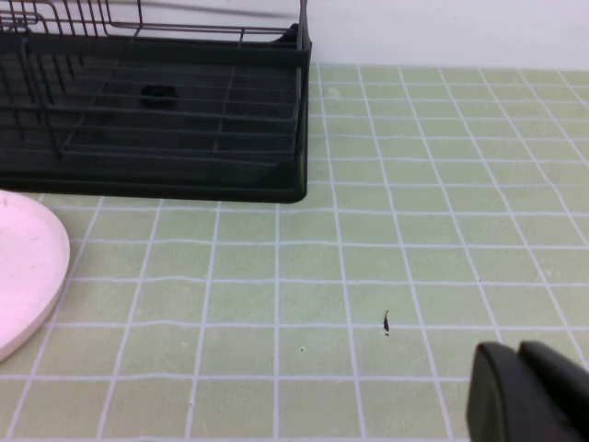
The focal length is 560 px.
[request] dist point (54, 337) to point (131, 179) in centimeters?
[reply] 14.8
[request] At what distance from the camera does point (131, 179) appear in centimeters?
[reply] 45.5
[request] camera to point (520, 160) distance pls
Answer in centimeters.
[reply] 53.6
[request] Depth of point (135, 261) from the viewer in centimeters?
[reply] 40.8
[request] Kindly provide the distance between point (353, 254) and point (520, 160). Answer in centimeters.
[reply] 21.8
[request] Next, the distance between point (135, 261) and point (110, 144). Answer in centimeters.
[reply] 12.2
[request] Give the depth of point (54, 337) relative to the camera. Answer in centimeters.
[reply] 35.8
[request] How far into the scene is point (585, 243), counting from the camera in centimeters?
[reply] 45.6
